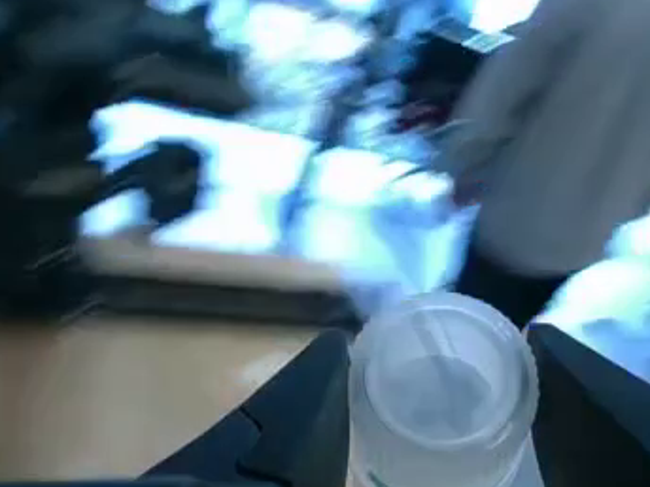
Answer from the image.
Q: The spot at [541, 384] — depth in cm? No need to be exact.
A: 9 cm
Q: Distance from the spot at [460, 448] to the spot at [195, 459] in cm? No need to be exact.
A: 5 cm
Q: So how much further back is the spot at [256, 293] than the spot at [195, 459], then in cm? No need to be exact.
A: 66 cm
Q: how far away is the spot at [460, 448] from the camera in this shot
Measure in cm. No need to be exact.
A: 9 cm
Q: the spot at [494, 369] further from lens than the spot at [121, 83]
A: No
Q: Tell me how far it is between the spot at [494, 369] and the spot at [256, 293]. Measure in cm. No need to be exact.
A: 64 cm
